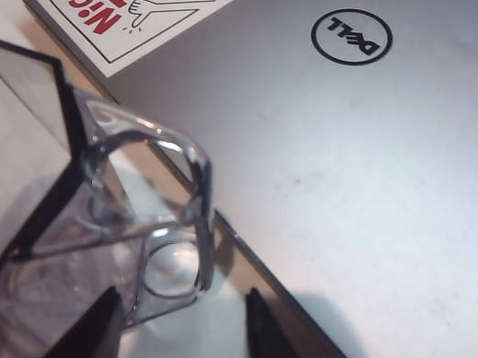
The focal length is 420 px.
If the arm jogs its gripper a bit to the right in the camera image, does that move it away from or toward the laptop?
Toward

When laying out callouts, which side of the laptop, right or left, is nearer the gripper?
Left

